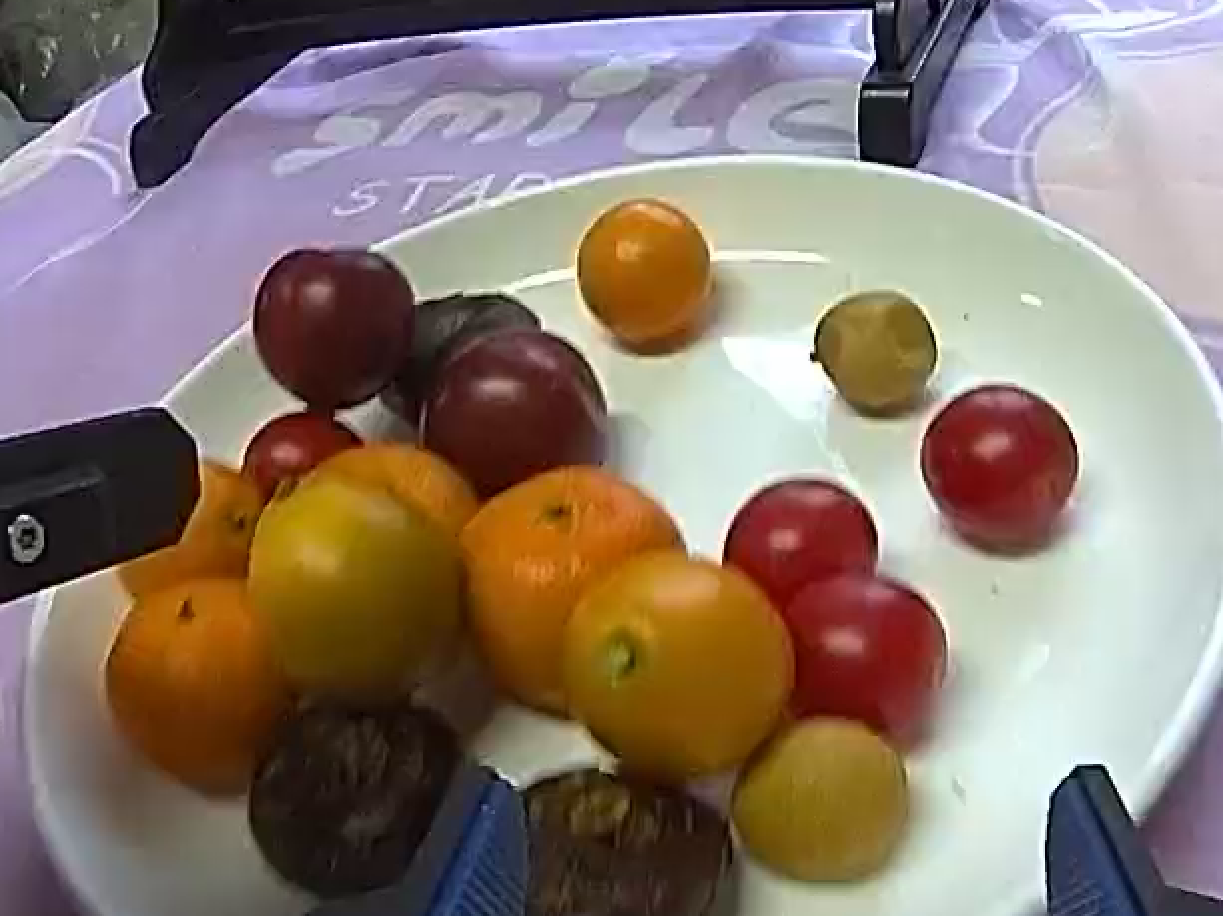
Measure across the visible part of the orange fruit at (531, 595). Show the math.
Physical size ≈ 4.2 cm
Endpoints: (484, 664), (614, 475)
Size in pixels = sqrt((614 - 484)^2 + (664 - 475)^2) = 229 px
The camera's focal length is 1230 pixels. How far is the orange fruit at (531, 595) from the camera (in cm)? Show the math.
Distance from the camera = focal length * physical size / size in pixels = 1230 * 4.2 / 229 = 22.6 cm
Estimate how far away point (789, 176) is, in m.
0.325
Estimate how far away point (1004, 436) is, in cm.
23.7
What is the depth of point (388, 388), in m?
0.287
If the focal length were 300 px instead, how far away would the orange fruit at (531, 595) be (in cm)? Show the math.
Distance from the camera = focal length * physical size / size in pixels = 300 * 4.2 / 229 = 5.5 cm
